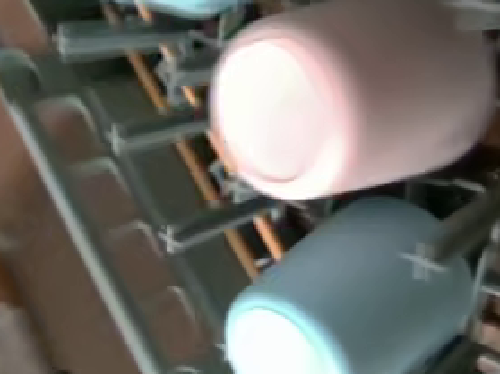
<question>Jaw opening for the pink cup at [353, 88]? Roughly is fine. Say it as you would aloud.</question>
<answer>sixty millimetres</answer>
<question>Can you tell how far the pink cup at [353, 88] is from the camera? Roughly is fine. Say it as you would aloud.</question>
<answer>one hundred sixty-four millimetres</answer>
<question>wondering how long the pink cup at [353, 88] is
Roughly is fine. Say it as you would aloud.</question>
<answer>one hundred one millimetres</answer>
